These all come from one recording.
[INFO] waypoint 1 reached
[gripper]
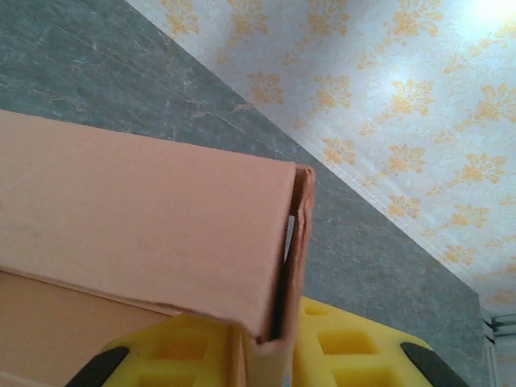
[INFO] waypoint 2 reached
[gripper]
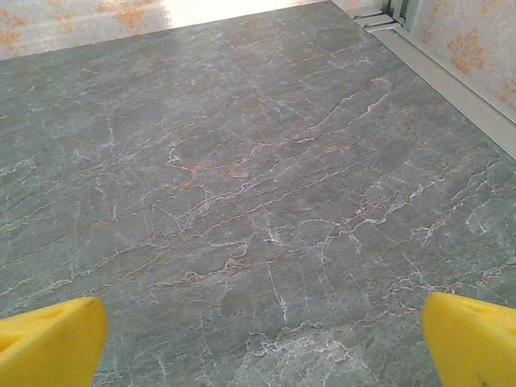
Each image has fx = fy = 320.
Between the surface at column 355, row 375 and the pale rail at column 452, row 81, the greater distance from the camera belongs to the pale rail at column 452, row 81.
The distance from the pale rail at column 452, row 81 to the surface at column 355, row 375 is 11.6 inches.
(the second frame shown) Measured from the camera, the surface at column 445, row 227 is 7.1 inches away.
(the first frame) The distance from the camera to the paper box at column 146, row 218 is 2.7 inches.
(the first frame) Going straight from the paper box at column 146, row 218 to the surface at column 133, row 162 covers 0.7 inches.
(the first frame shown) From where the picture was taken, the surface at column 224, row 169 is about 3.1 inches away.
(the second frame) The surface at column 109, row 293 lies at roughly 6.7 inches from the camera.
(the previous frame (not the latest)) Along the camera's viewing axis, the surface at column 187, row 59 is 17.0 inches out.
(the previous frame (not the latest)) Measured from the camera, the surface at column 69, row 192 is 2.9 inches away.
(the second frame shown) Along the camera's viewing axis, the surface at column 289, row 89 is 11.1 inches out.
